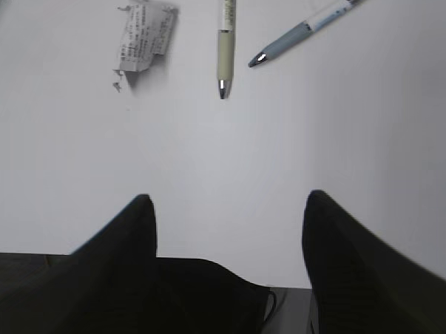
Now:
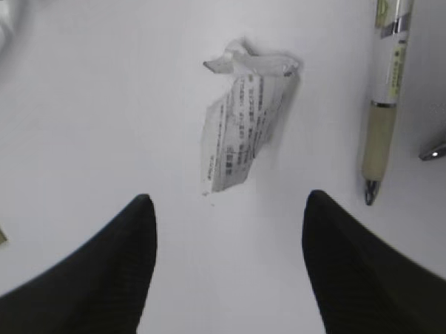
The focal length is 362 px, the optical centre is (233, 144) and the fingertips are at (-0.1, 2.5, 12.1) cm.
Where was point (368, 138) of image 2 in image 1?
[217, 53]
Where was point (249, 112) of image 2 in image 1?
[136, 25]
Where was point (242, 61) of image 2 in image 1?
[136, 1]
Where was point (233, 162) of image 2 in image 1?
[125, 53]
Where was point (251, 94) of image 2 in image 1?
[137, 15]
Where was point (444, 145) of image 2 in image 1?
[260, 56]
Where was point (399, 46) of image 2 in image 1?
out of view
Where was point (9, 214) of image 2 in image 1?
out of view
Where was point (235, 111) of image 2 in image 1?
[128, 24]
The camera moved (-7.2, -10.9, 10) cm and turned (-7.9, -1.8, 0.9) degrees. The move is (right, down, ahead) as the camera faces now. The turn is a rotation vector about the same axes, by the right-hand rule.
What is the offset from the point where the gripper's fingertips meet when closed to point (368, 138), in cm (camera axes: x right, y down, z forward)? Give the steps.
Match in image 1: (217, 53)
Lens distortion: small
Corrected for the turn = (217, 53) rotated by (7.9, 1.8, -0.9) degrees = (226, -2)
Disparity in x = 226 - 368 = -142 px
Pixels from centre = 226 - 233 = -7 px
Depth = (focal length * move right - pixels from centre * move ahead) / disparity = (362 * (-7.2) - (-7) * 10) / (-142) = (-2606.4 - (-70)) / (-142) = -2536.4 / (-142) = 17.9 cm
Right of the camera = (x - centre x) * depth / focal length = (368 - 233) * 17.9 / 362 = 6.7 cm
Down from the camera = (y - centre y) * depth / focal length = (138 - 144) * 17.9 / 362 = -0.3 cm
Offset = (right, down, depth) - fingertips = (6.7, -0.3, 17.9) - (-0.1, 2.5, 12.1) = (6.8, -2.8, 5.8) cm
Between the fingers? no
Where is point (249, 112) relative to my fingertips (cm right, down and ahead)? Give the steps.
Match in image 1: (136, 25)
Lens distortion: small
Corrected for the turn = (136, 25) rotated by (7.9, 1.8, -0.9) degrees = (141, -30)
Disparity in y = -30 - 112 = -142 px
Pixels from centre = -30 - 144 = -174 px
Depth = (focal length * move down - pixels from centre * move ahead) / disparity = (362 * (-10.9) - (-174) * 10) / (-142) = (-3945.8 - (-1740)) / (-142) = -2205.8 / (-142) = 15.5 cm
Right of the camera = (x - centre x) * depth / focal length = (249 - 233) * 15.5 / 362 = 0.7 cm
Down from the camera = (y - centre y) * depth / focal length = (112 - 144) * 15.5 / 362 = -1.4 cm
Offset = (right, down, depth) - fingertips = (0.7, -1.4, 15.5) - (-0.1, 2.5, 12.1) = (0.8, -3.9, 3.4) cm
Between the fingers? no
